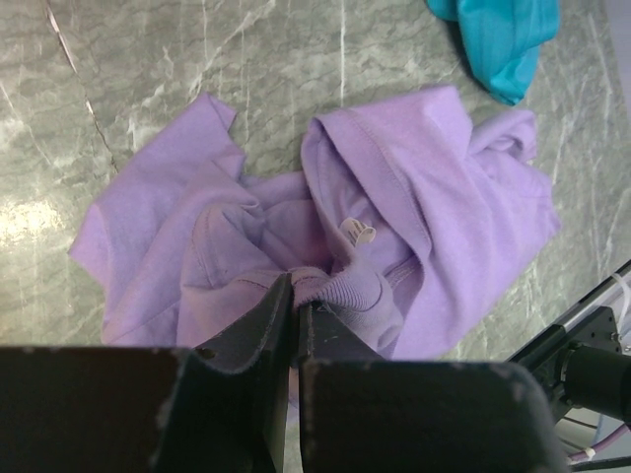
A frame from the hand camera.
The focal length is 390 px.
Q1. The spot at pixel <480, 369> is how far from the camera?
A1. roughly 3 cm

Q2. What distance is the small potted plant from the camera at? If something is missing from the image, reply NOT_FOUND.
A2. NOT_FOUND

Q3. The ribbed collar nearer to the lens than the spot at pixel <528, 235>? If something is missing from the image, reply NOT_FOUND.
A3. yes

